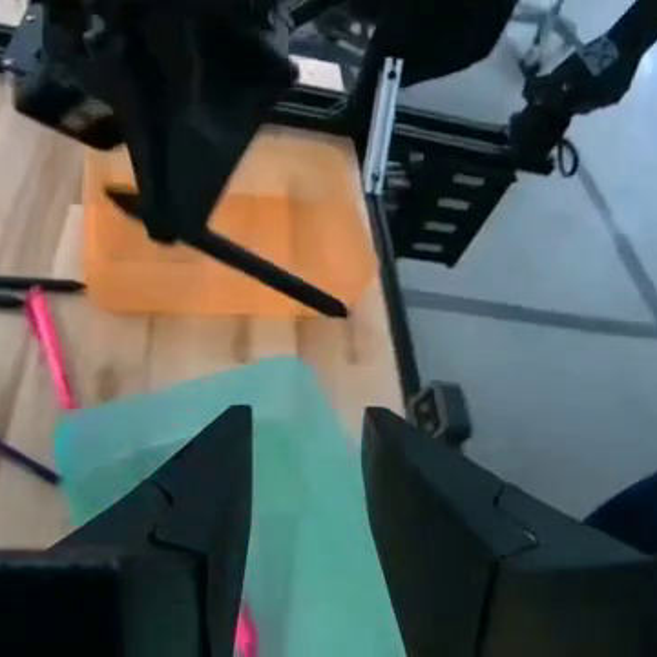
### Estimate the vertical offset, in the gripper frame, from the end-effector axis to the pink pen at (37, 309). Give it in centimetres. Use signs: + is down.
9.2

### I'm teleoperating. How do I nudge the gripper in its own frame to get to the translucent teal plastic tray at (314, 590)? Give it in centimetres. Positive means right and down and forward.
[2.5, 25.1, 22.6]

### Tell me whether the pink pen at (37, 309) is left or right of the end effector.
left

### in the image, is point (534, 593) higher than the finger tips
no

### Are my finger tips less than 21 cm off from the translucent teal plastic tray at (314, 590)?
no

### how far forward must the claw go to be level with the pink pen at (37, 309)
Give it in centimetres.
36.6

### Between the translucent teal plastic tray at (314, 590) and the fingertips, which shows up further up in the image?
the fingertips

